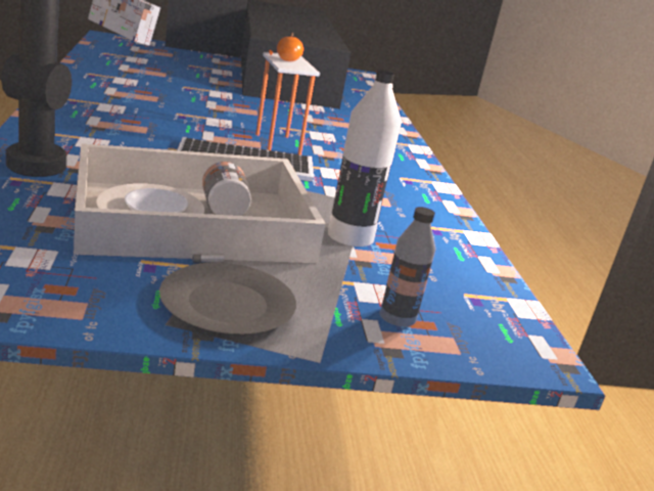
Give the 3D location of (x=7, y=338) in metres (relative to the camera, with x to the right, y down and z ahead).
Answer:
(-0.405, 0.117, 0.922)

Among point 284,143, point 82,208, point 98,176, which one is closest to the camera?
point 82,208

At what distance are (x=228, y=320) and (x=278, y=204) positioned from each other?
18.02 inches

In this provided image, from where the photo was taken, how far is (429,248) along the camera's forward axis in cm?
107.7

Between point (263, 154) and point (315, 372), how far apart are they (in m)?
0.784

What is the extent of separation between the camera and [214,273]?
1146 millimetres

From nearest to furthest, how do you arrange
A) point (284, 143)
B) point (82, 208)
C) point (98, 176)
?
point (82, 208) → point (98, 176) → point (284, 143)

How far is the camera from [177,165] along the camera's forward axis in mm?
1420

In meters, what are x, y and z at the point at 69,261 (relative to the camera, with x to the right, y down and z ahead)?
(-0.395, 0.024, 1.121)

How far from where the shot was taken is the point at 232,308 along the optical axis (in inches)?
42.34

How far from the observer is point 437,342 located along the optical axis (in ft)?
3.620

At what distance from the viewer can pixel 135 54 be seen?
2364 mm

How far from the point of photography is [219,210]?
1.327 metres

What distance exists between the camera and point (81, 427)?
1.685m

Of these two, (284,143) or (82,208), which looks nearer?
(82,208)

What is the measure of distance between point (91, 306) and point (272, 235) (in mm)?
325

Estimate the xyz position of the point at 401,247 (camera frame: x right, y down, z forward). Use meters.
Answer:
(0.108, 0.002, 1.082)

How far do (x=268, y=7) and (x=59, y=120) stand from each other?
1.143 metres

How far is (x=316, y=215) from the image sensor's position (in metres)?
1.258

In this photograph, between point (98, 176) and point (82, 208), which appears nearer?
point (82, 208)

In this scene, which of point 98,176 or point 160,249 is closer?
point 160,249

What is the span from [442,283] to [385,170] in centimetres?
22.2

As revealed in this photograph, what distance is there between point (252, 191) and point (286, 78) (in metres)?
0.751
